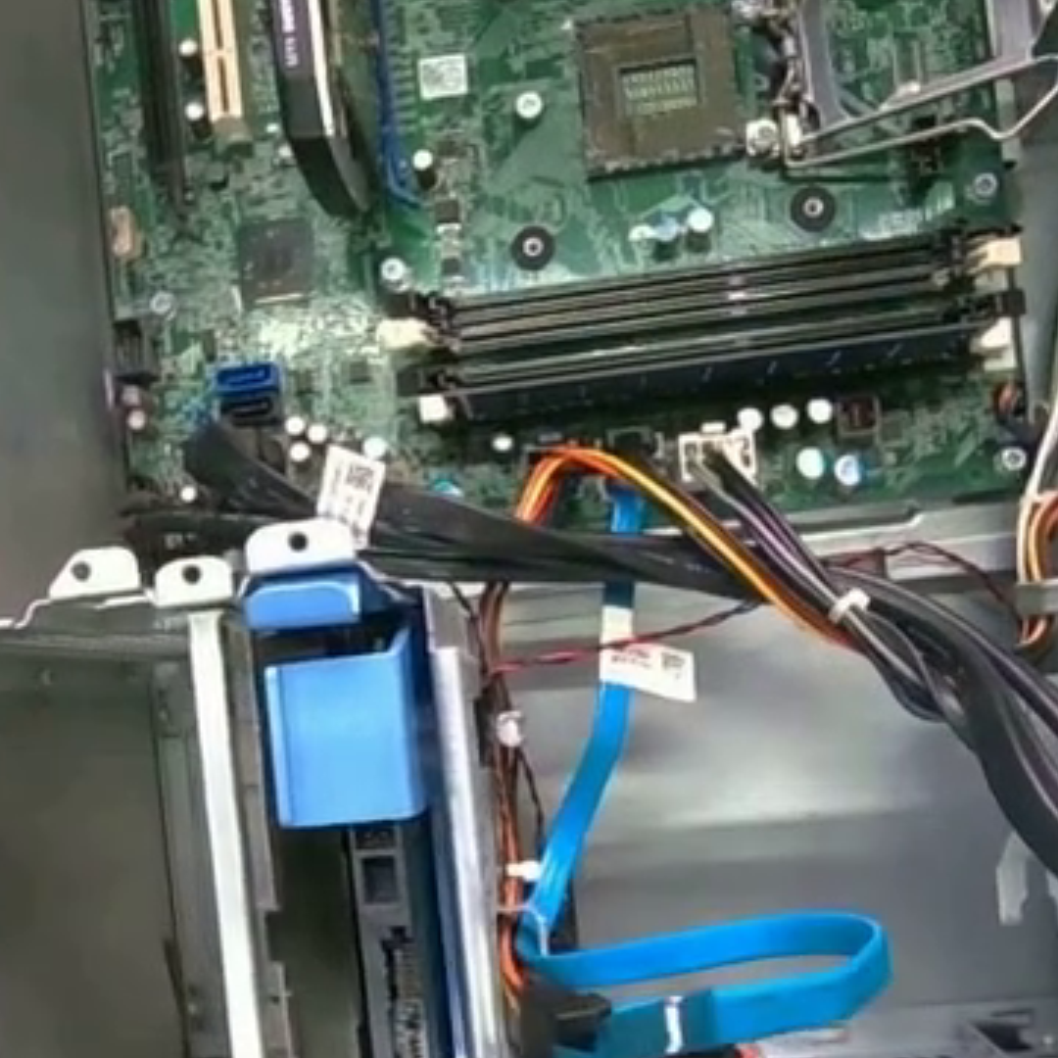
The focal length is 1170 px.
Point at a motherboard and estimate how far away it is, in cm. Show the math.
Pixel: (445, 233)
Opposite edges: (113, 248), (1015, 248)
Size in the image = 1015 - 113 = 902 px
True size: about 23.9 cm
Distance from the camera = focal length * true size / size in the image = 1170 * 23.9 / 902 = 31.0 cm
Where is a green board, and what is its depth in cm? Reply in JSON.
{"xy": [471, 51], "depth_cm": 32.1}
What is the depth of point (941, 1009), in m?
0.33
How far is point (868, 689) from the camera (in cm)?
32.8
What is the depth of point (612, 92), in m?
0.32
